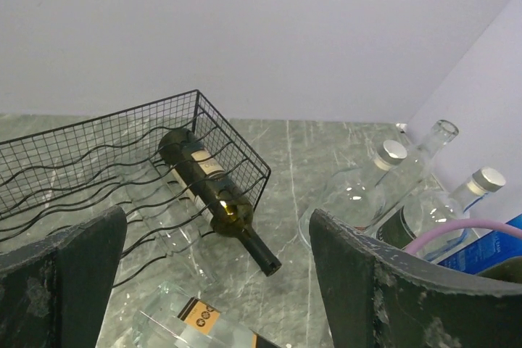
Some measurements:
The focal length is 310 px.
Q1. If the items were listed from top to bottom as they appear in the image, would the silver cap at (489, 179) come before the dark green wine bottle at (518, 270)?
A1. yes

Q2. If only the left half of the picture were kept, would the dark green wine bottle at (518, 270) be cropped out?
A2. yes

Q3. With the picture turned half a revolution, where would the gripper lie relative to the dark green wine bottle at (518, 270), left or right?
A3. right

